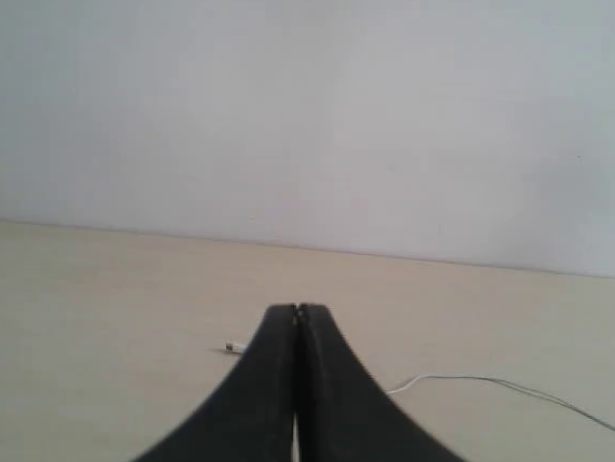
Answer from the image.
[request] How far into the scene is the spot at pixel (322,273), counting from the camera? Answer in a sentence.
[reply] From the lens, the spot at pixel (322,273) is about 65.1cm away.
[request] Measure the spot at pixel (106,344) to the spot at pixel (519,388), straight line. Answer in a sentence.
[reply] A straight line from the spot at pixel (106,344) to the spot at pixel (519,388) would be 37.4cm long.
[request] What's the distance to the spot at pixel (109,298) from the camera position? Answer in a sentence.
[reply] The distance between the lens and the spot at pixel (109,298) is 54.6cm.
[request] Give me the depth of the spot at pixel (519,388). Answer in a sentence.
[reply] The distance between the lens and the spot at pixel (519,388) is 49.5cm.
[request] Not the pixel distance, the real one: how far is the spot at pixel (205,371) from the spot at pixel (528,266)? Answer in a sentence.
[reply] The straight-line distance between the spot at pixel (205,371) and the spot at pixel (528,266) is 47.0cm.
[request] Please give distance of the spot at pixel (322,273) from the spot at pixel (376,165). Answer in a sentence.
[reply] The direct distance between the spot at pixel (322,273) and the spot at pixel (376,165) works out to 14.8cm.
